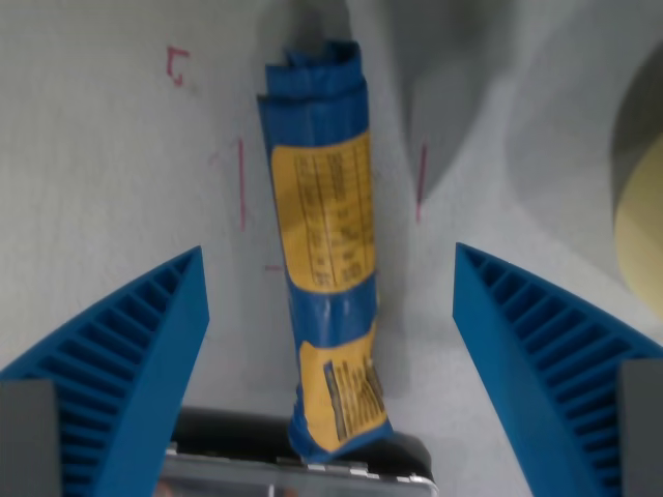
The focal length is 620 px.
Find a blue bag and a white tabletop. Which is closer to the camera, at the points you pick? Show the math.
Blue bag: pixel (323, 238), depth ≈ 19.9 cm
White tabletop: pixel (93, 166), depth ≈ 22.5 cm
Compare the depths: 19.9 < 22.5
Closer: blue bag
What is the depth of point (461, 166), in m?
0.226
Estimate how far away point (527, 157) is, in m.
0.225
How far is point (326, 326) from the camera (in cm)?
21.3
